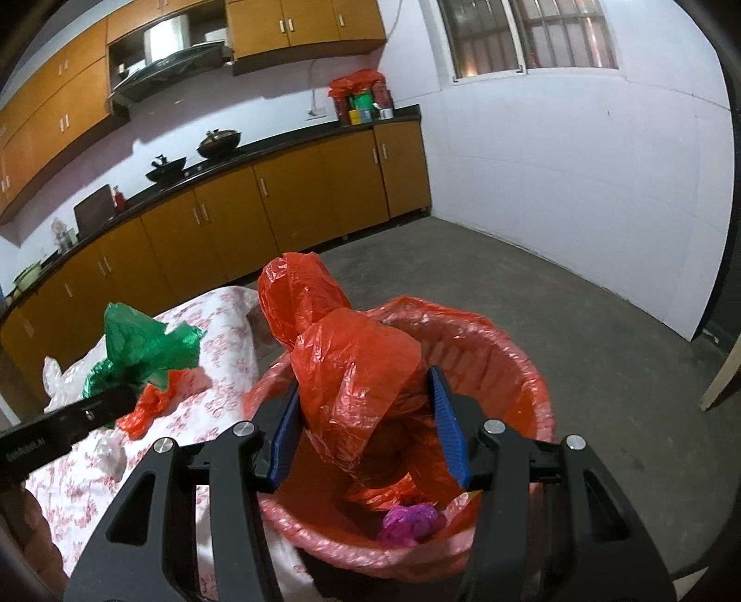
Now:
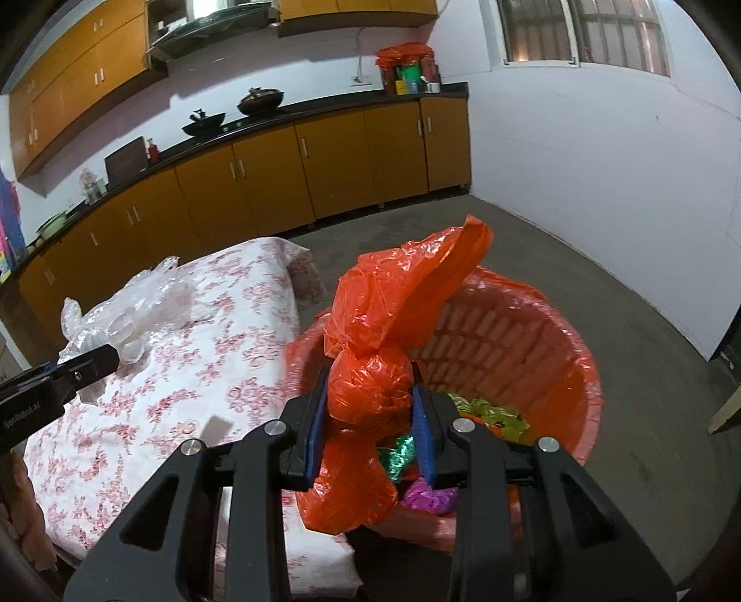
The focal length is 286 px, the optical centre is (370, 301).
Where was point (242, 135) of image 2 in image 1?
[203, 179]
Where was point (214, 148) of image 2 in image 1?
[177, 194]
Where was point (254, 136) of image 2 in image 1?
[215, 179]
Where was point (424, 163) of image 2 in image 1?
[383, 190]
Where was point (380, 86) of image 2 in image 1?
[334, 117]
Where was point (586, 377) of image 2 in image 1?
[534, 399]
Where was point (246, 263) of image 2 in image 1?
[206, 316]
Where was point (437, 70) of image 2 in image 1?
[389, 95]
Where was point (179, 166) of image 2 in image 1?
[145, 214]
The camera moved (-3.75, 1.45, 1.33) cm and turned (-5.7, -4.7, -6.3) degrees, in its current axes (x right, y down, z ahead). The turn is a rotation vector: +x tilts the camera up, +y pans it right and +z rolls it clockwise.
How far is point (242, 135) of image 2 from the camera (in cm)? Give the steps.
In image 1: (203, 179)
Lens distortion: too large to triangulate
Depth by eye ≈ 129.0 cm
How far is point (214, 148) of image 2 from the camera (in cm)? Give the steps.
In image 1: (177, 194)
Lens distortion: too large to triangulate
Depth by eye ≈ 126.9 cm
